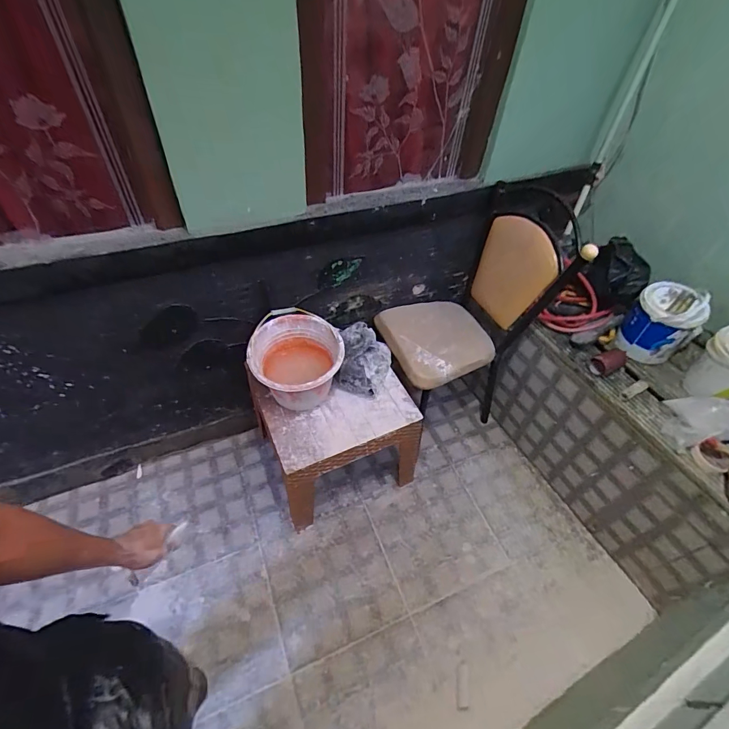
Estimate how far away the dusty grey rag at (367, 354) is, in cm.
133.2
